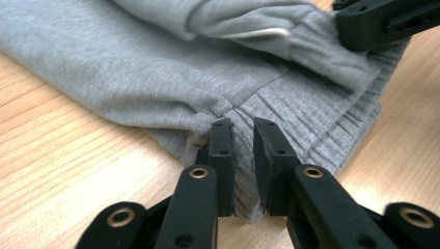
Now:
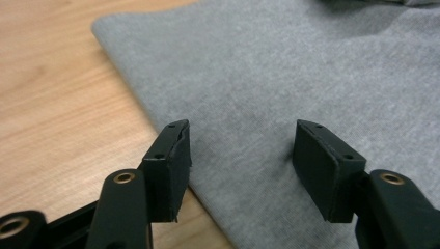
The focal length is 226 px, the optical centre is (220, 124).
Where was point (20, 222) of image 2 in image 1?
on the gripper
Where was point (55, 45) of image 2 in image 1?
out of view
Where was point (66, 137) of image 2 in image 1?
out of view
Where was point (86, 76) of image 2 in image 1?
out of view
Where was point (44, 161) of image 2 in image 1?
out of view
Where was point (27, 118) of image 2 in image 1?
out of view
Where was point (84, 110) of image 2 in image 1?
out of view
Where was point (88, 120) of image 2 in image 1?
out of view
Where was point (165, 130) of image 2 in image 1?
on the gripper
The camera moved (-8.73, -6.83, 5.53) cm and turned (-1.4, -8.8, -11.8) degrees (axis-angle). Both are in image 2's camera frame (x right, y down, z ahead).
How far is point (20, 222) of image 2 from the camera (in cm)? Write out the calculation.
In image 1: it moves with the camera, so can't triangulate
Depth by eye ≈ 5.2 cm
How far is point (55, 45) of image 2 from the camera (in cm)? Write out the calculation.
In image 1: out of view, so can't triangulate
Depth by eye ≈ 14.9 cm
